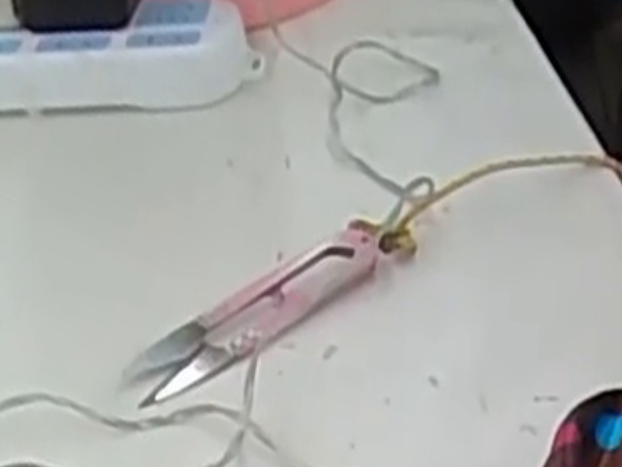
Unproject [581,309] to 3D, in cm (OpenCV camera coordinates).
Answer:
(9.3, 2.6, 42.3)

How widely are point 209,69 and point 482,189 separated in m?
0.175

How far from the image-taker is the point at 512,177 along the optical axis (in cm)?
47.0

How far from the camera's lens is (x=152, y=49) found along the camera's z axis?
58.3cm

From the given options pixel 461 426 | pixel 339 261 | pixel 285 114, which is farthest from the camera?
pixel 285 114

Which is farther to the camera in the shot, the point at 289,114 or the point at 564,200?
the point at 289,114

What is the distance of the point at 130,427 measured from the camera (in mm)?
396

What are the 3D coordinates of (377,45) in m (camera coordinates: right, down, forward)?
(0.033, -0.093, 0.610)

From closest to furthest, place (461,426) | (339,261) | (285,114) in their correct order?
(461,426) → (339,261) → (285,114)

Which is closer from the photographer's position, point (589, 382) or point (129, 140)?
point (589, 382)

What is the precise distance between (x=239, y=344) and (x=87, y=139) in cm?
19.7

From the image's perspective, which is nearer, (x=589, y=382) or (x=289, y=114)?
(x=589, y=382)

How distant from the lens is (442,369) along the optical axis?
403 millimetres

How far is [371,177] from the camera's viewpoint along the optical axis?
1.706ft

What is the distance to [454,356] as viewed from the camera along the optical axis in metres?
0.406

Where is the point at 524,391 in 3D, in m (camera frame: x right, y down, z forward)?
(0.068, 0.050, 0.394)

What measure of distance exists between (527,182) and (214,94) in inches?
7.17

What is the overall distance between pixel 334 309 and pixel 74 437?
0.323 ft

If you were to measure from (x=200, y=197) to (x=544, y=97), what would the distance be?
172 millimetres

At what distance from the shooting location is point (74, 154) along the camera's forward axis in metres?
0.585

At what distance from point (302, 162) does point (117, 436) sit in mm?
179

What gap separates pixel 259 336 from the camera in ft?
1.396

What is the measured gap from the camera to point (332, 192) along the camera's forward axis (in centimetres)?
52.9
